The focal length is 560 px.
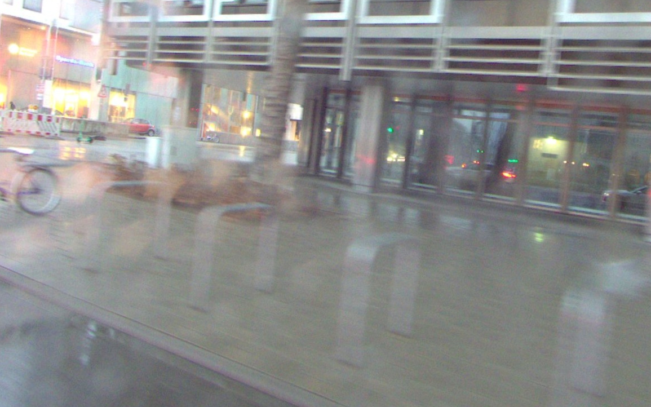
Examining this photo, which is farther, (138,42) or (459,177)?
(459,177)

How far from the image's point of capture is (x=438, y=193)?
674 inches

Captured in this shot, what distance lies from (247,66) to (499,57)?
7.03 meters

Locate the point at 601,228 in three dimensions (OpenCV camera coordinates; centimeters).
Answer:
(672, 59, 1320)

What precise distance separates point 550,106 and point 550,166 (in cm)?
1797

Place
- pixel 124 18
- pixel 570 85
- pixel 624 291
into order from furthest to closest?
pixel 124 18 → pixel 570 85 → pixel 624 291

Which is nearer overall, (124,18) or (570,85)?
(570,85)

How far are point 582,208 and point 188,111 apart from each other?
545 inches

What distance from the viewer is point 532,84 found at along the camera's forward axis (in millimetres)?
12588

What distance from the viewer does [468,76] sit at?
1343 cm

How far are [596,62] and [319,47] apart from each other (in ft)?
22.3

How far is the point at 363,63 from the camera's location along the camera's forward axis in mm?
15030

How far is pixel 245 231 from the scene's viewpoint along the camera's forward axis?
8.69 meters

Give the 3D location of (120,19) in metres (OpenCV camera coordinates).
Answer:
(-6.94, -6.02, 18.98)

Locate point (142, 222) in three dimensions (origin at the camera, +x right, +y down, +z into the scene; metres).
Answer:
(-2.66, 0.26, 8.37)

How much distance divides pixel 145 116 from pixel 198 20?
181 feet

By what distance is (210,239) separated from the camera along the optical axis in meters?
7.70

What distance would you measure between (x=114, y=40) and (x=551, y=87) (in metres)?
16.5

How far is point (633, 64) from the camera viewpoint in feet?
34.4

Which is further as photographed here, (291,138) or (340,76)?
(340,76)

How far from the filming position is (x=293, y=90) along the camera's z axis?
33.9 ft

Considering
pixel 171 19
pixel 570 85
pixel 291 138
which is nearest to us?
pixel 291 138

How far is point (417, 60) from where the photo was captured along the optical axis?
12912 millimetres
